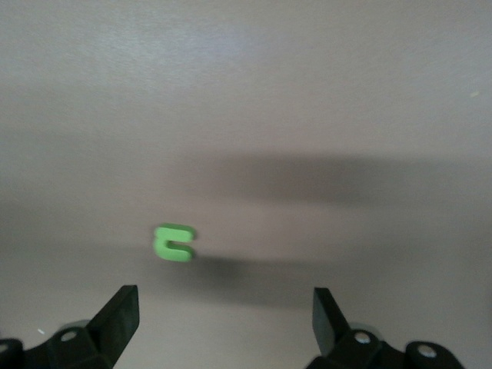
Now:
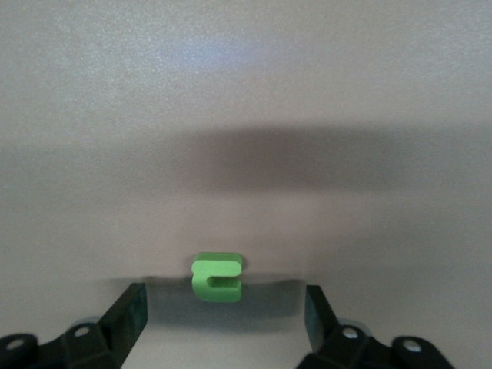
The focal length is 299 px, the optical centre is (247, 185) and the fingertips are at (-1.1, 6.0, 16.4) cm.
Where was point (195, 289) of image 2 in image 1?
[155, 248]
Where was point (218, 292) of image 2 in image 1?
[173, 253]
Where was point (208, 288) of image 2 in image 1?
[165, 249]
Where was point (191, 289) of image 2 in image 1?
[152, 247]
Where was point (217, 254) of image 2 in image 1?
[175, 225]
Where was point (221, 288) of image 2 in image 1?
[175, 250]
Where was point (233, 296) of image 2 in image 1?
[183, 256]
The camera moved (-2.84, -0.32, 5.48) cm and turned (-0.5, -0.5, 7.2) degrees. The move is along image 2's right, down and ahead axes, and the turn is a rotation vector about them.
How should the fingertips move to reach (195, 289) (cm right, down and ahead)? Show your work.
Match in image 1: (155, 248)
Lens distortion: small
With the camera's turn undone = (155, 248) rotated by (0.5, 0.5, -7.2) degrees = (166, 256)
Parallax in y = 256 - 289 = -33 px
Pixels from centre = 256 - 185 = 71 px
Depth = (focal length * move down - pixels from centre * move ahead) / parallax = (299 * (-0.32) - 71 * 5.48) / (-33) = (-95.68 - 389.08) / (-33) = -484.76 / (-33) = 14.7 cm
Right of the camera = (x - centre x) * depth / focal length = (195 - 247) * 14.7 / 299 = -2.6 cm
Down from the camera = (y - centre y) * depth / focal length = (289 - 185) * 14.7 / 299 = 5.1 cm
From the fingertips = (right, down, depth) - fingertips = (-2.6, 5.1, 14.7) - (-1.1, 6.0, 16.4) = (-1.5, -0.9, -1.7) cm
Between the fingers? maybe
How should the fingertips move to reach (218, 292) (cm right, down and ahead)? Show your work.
Match in image 1: (173, 253)
Lens distortion: small
With the camera's turn undone = (173, 253) rotated by (0.5, 0.5, -7.2) degrees = (185, 259)
Parallax in x = 185 - 218 = -33 px
Pixels from centre = 185 - 247 = -62 px
Depth = (focal length * move right - pixels from centre * move ahead) / parallax = (299 * (-2.84) - (-62) * 5.48) / (-33) = (-849.16 - (-339.76)) / (-33) = -509.4 / (-33) = 15.4 cm
Right of the camera = (x - centre x) * depth / focal length = (218 - 247) * 15.4 / 299 = -1.5 cm
Down from the camera = (y - centre y) * depth / focal length = (292 - 185) * 15.4 / 299 = 5.5 cm
From the fingertips = (right, down, depth) - fingertips = (-1.5, 5.5, 15.4) - (-1.1, 6.0, 16.4) = (-0.4, -0.5, -1.0) cm
Between the fingers? yes
